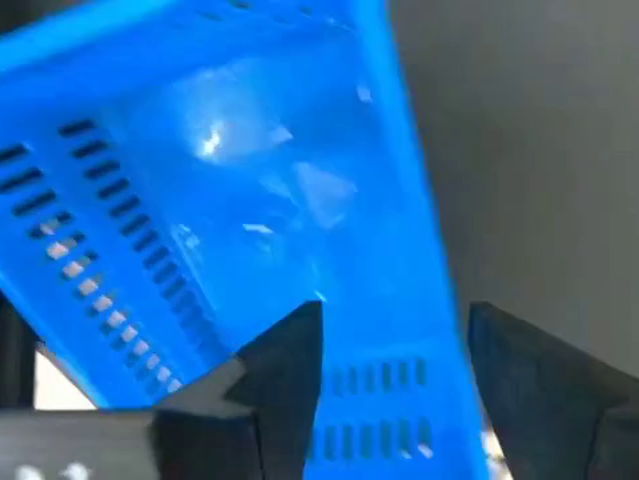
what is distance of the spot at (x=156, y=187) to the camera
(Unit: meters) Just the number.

0.159

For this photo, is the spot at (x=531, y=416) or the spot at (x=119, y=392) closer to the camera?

spot at (x=531, y=416)

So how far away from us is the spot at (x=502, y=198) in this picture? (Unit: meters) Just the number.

0.137

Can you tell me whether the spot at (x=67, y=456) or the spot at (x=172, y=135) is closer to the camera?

spot at (x=67, y=456)

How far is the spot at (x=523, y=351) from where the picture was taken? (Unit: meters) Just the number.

0.073

